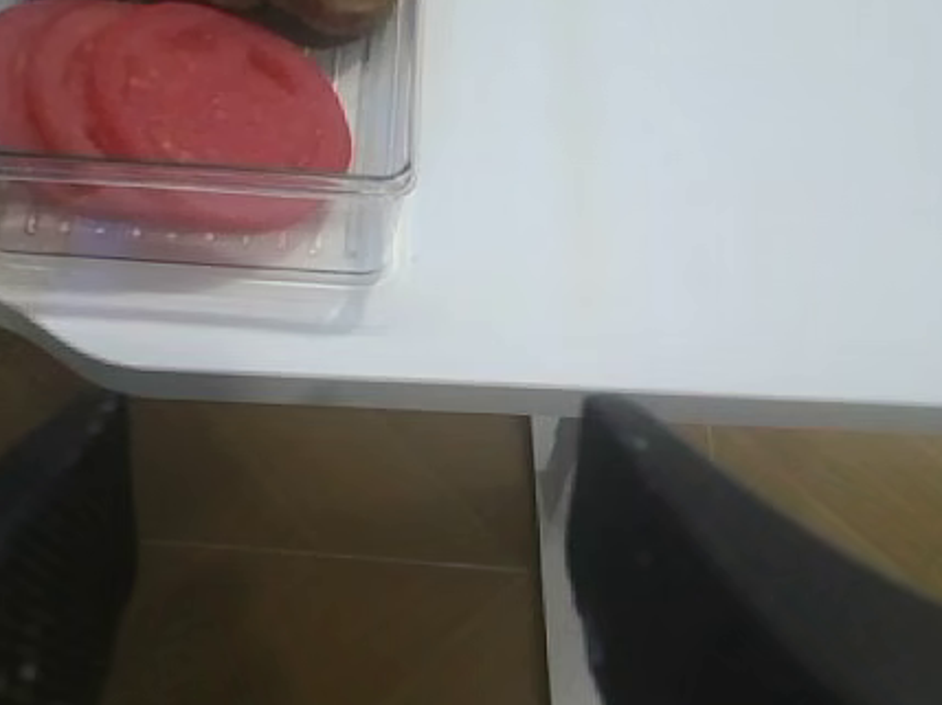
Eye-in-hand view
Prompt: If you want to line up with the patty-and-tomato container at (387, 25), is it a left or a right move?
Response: right

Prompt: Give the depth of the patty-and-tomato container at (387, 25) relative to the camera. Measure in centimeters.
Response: 38.0

